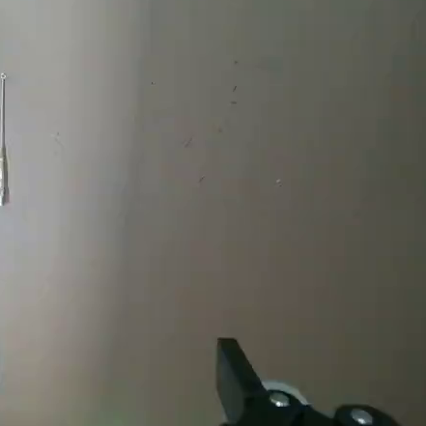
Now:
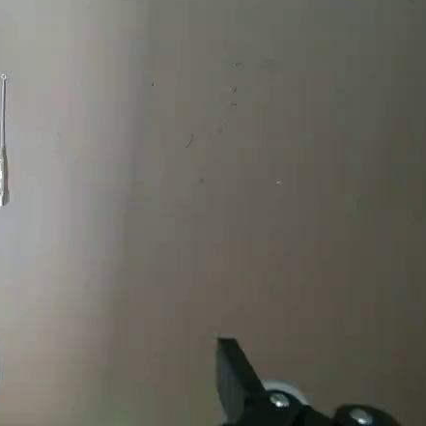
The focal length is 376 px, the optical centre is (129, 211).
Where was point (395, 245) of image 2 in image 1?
[394, 246]
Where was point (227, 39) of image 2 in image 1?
[227, 39]
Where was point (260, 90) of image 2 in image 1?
[259, 90]
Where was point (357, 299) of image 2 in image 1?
[357, 299]
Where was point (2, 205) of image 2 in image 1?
[2, 205]
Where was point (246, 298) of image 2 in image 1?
[246, 298]
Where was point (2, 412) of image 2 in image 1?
[2, 412]
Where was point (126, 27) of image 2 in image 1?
[125, 27]
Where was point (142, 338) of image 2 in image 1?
[142, 338]
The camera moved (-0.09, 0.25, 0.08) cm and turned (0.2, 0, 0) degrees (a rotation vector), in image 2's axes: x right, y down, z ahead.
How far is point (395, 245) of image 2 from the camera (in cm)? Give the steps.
Same point in image 1: (394, 246)
Lens distortion: small
Corrected for the turn = (394, 246) rotated by (-0.2, 0, 0) degrees = (394, 247)
Parallax in y = 247 − 245 = 2 px, too small to triangulate
Depth by eye ≈ 56.0 cm
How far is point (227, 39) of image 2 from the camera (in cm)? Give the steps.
Same point in image 1: (227, 39)
Lens distortion: small
Corrected for the turn = (227, 39) rotated by (-0.2, 0, 0) degrees = (227, 41)
Parallax in y = 41 − 39 = 2 px, too small to triangulate
Depth by eye ≈ 52.1 cm
